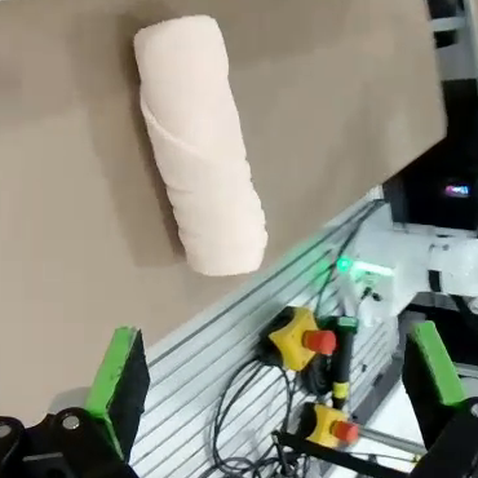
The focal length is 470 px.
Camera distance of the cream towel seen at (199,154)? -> About 35.8 centimeters.
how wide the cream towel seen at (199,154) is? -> 7.3 centimeters or so.
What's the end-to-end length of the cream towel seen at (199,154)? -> around 21.2 centimeters
